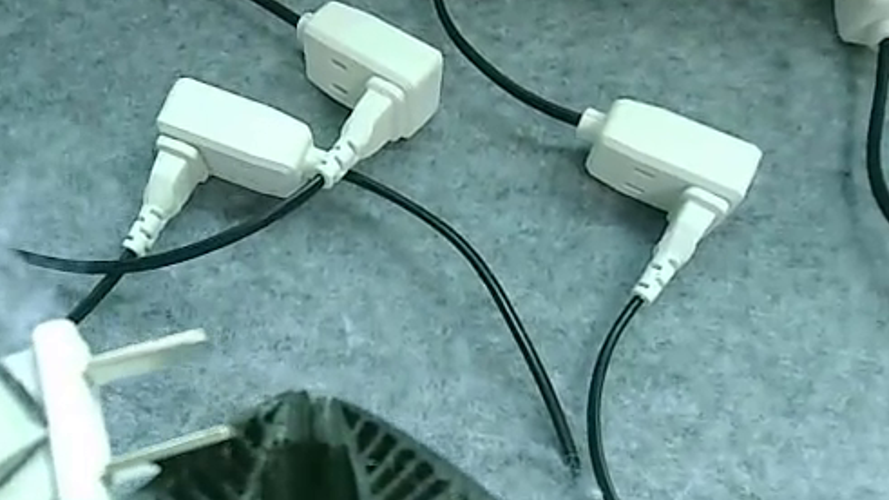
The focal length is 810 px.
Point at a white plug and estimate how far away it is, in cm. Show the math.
Location: (658, 156)
Edge pixels: (582, 118), (708, 231)
Size in the image = sqrt((708 - 582)^2 + (231 - 118)^2) = 169 px
Real size: about 5.5 cm
Depth = focal length * real size / size in the image = 810 * 5.5 / 169 = 26.4 cm
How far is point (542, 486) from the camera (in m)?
0.244
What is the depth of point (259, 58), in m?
0.311
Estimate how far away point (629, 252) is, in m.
0.275
